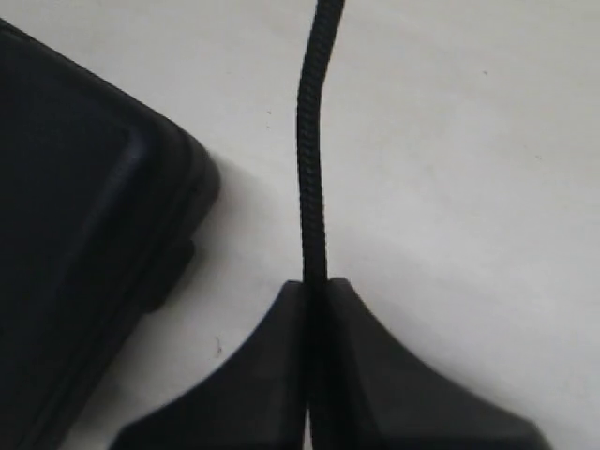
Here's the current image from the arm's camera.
how far away is the surface at <468, 214> from the camera in this shot
Answer in mm. Leave out the unit.

172

what is distance between the case @ <76, 207> and the surface at <570, 212>
Answer in mm. Leave out the unit.

163

Which sits in front relative to the camera, the case @ <76, 207> or the surface at <529, 262>?

case @ <76, 207>

Which object lies further away from the lens, the surface at <570, 212> or the surface at <44, 63>?

surface at <570, 212>

Could you estimate how far the surface at <251, 301> is from the camera? Answer in mm. Leave out the unit.

179

